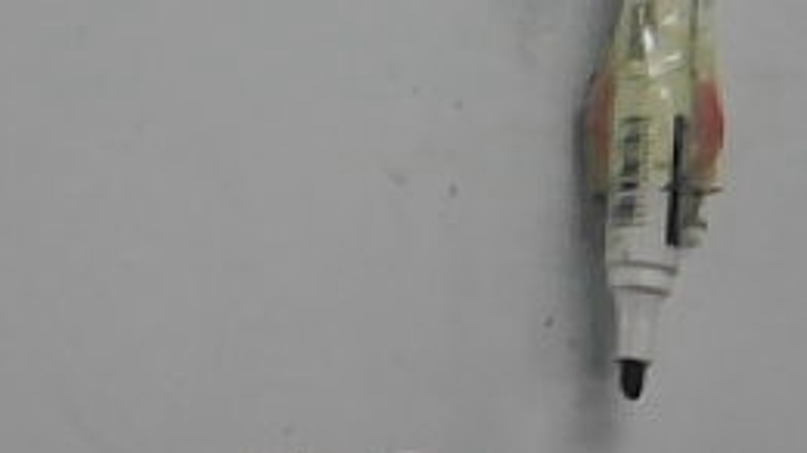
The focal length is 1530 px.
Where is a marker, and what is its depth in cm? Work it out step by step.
Position in the image: (653, 113)
Endpoints: (594, 89), (715, 89)
Size in pixels = 715 - 594 = 121 px
Physical size: about 2.5 cm
Distance = focal length * physical size / size in pixels = 1530 * 2.5 / 121 = 31.6 cm
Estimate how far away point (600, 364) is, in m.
0.320
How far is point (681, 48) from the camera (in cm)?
31.5
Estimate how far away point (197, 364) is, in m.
0.318
